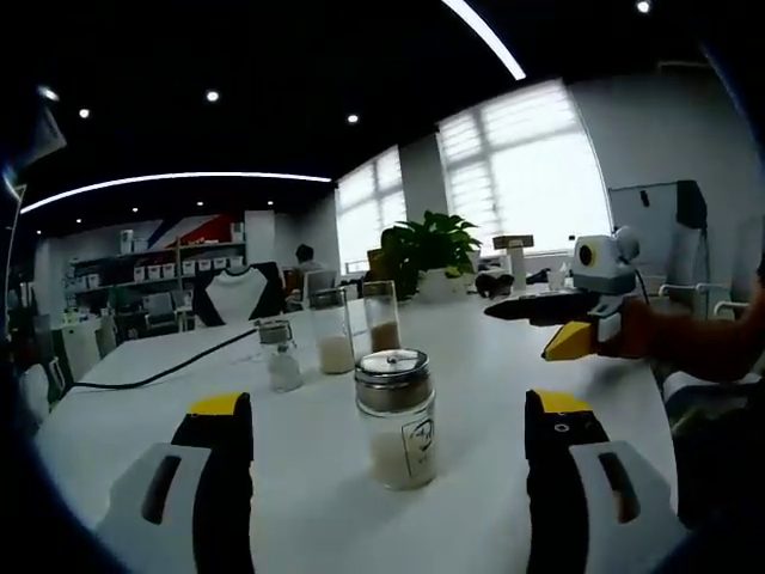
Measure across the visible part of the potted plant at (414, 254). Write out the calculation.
True size ~ 37.7 cm
Opposite edges: (381, 250), (470, 262)
Apparent size = sqrt((470 - 381)**2 + (262 - 250)**2) = 90 px
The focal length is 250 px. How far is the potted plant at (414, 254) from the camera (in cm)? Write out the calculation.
Depth = focal length * true size / apparent size = 250 * 37.7 / 90 = 104.7 cm
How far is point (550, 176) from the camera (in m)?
1.828
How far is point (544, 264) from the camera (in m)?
1.987
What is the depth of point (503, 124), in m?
2.032
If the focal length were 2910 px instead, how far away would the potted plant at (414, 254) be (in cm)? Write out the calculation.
Depth = focal length * true size / apparent size = 2910 * 37.7 / 90 = 1219.0 cm
